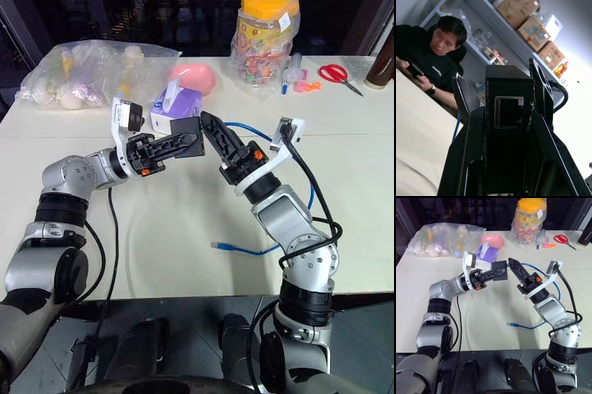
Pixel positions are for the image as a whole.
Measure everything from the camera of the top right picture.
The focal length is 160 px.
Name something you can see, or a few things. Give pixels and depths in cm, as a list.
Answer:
- box (534, 33): 138.6 cm
- seated person (433, 56): 102.9 cm

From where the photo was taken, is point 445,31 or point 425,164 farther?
point 445,31

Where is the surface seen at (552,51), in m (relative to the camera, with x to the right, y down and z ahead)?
(0.531, -0.417, 1.473)

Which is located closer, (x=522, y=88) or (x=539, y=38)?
(x=522, y=88)

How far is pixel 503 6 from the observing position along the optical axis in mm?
1327

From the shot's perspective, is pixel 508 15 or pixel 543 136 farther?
pixel 508 15

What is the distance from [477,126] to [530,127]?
25 mm

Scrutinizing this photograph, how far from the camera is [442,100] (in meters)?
0.998

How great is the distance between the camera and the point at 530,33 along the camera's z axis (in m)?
1.383

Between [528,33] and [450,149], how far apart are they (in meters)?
1.465

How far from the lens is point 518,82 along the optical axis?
0.243ft

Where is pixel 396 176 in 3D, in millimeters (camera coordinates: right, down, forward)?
(-144, 117, 229)

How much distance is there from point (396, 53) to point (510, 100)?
1018 millimetres

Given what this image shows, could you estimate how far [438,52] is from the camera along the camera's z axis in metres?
1.022

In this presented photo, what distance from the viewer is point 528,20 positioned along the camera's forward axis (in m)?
1.357

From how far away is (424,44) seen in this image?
998mm

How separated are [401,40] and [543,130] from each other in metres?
1.068
